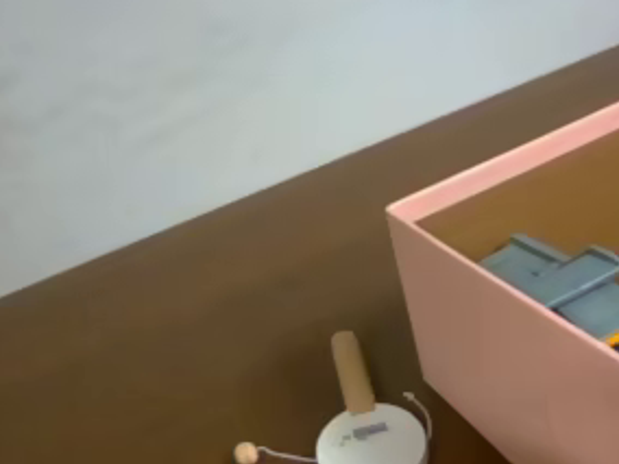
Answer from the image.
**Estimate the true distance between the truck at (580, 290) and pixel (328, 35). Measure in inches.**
15.1 inches.

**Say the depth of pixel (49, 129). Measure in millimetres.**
562 millimetres.

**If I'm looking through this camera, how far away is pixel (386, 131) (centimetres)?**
66.4 centimetres.

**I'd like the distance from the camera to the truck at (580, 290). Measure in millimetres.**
292 millimetres.

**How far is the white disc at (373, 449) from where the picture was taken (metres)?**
0.324 metres.

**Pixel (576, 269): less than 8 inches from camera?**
No.

